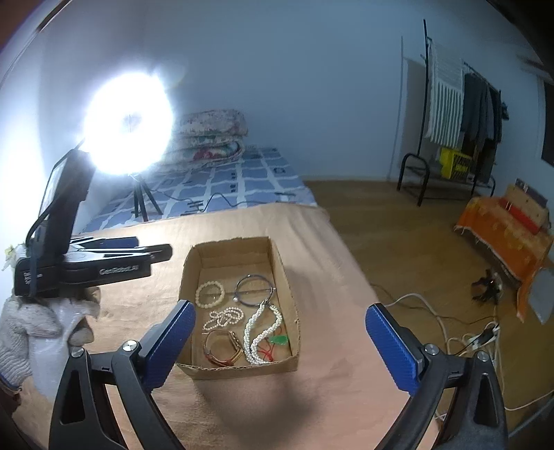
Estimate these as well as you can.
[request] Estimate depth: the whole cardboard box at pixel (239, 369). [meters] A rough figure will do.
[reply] I'd say 0.22 meters.
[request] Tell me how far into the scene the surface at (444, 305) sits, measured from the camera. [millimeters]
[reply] 699 millimeters.
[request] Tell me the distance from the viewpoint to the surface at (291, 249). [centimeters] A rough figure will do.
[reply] 51 centimeters.
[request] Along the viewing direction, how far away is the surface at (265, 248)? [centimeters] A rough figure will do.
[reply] The depth is 45 centimeters.
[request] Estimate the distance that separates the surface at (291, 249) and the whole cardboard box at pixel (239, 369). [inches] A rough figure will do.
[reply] roughly 13 inches
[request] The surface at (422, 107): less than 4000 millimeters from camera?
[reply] yes
